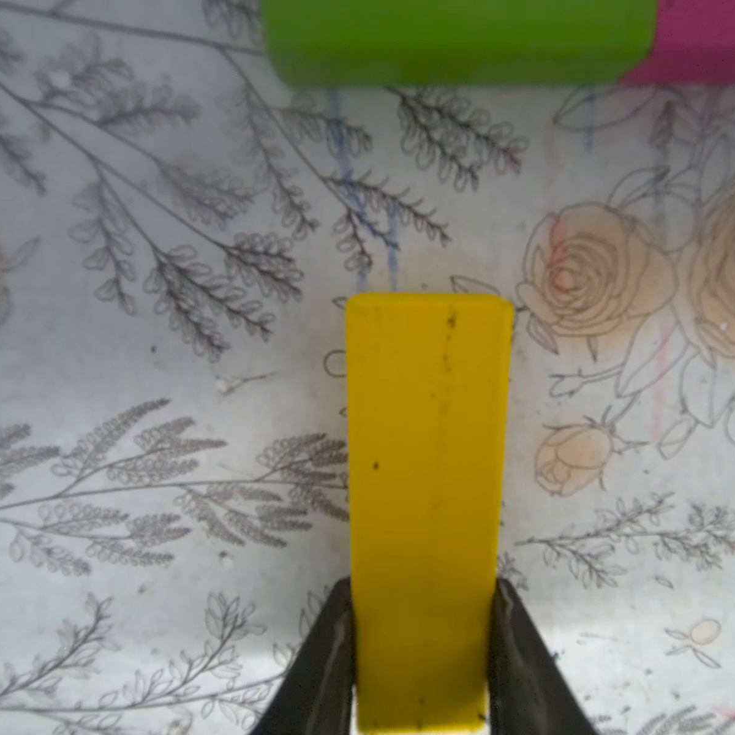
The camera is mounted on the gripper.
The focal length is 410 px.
The camera is separated from the yellow block located at 434,616 by 8.4 centimeters.
In the end effector's own frame, reaching the green block located at 332,41 takes a move of 1.4 centimeters left, 10.1 centimeters up and 1.2 centimeters forward.
Relative to the jaws, the side-to-side position of the yellow block located at 434,616 is 0.2 centimeters right.
The lateral and vertical move bringing the gripper in line with the magenta block located at 719,41 is 4.7 centimeters right and 10.2 centimeters up.
The axial distance from the jaws to the magenta block located at 719,41 is 1.9 centimeters.
